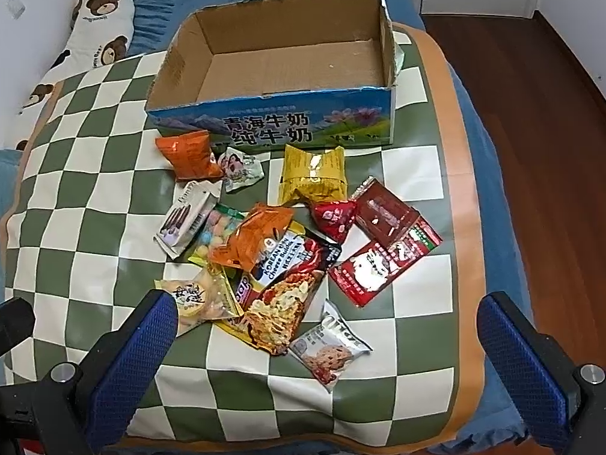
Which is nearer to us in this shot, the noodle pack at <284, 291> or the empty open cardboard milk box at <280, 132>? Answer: noodle pack
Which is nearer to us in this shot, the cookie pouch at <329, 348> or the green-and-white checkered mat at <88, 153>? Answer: cookie pouch
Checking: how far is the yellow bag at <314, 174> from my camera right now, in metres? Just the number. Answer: 0.463
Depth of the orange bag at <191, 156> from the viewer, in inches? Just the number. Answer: 18.6
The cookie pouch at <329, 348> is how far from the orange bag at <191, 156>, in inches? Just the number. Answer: 11.7
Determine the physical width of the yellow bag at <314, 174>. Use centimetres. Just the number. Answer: 8.1
